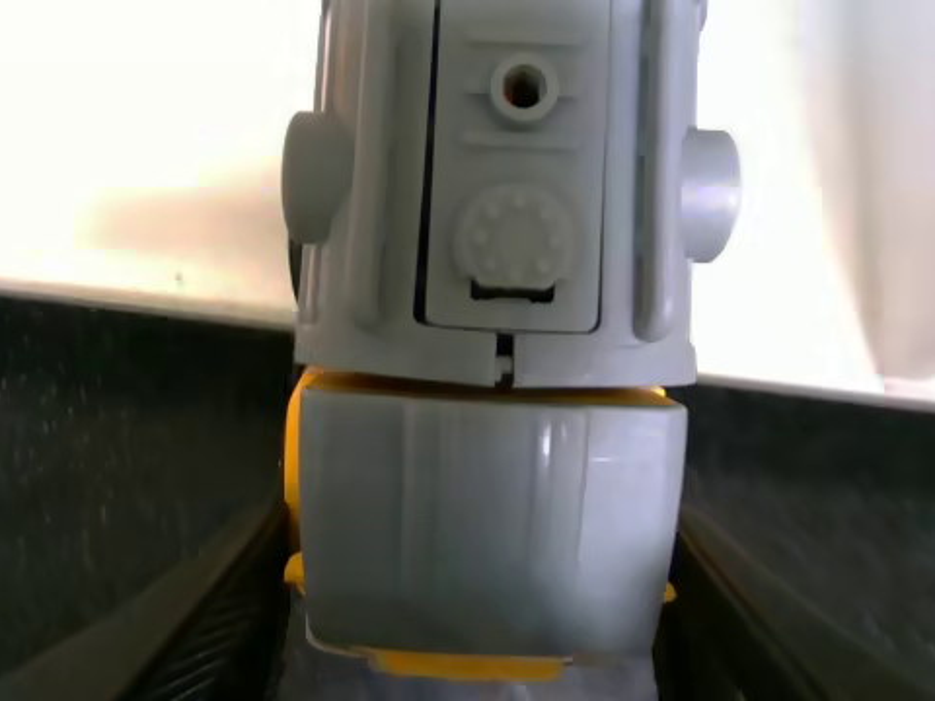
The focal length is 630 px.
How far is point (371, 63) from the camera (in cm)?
6.5
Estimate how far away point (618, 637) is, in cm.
6.9
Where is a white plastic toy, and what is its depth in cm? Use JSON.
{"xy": [511, 185], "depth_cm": 6.3}
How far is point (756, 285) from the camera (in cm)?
15.4
